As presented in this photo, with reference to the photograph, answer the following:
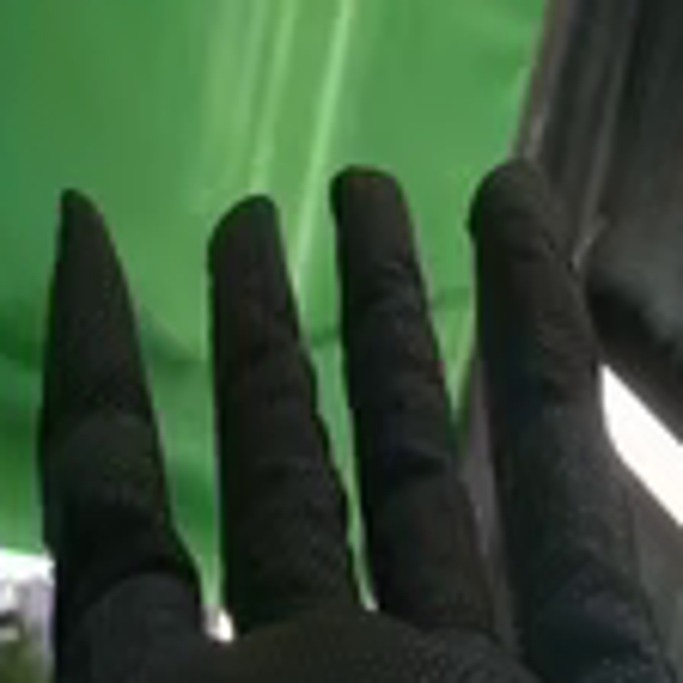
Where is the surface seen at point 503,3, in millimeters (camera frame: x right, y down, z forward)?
(327, -386, 1377)

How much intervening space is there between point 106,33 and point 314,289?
45.9 centimetres

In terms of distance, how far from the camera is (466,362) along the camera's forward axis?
1.505 meters

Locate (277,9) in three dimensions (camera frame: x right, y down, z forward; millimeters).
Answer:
(-118, -346, 1265)

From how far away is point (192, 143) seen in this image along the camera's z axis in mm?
1261

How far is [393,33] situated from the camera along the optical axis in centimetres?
133.0

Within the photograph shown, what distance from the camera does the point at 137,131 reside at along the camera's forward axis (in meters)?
1.228

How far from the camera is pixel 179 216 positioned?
1.281 meters

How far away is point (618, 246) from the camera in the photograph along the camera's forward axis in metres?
2.269

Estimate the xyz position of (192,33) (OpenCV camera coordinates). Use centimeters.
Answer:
(-26.7, -31.0, 122.7)

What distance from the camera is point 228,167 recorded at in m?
1.288

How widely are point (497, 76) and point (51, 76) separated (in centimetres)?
84.2

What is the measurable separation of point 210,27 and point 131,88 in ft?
0.499

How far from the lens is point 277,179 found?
4.313 feet

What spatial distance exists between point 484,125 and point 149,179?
0.665 metres

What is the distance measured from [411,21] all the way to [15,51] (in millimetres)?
711

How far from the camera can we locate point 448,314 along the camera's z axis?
4.764 feet
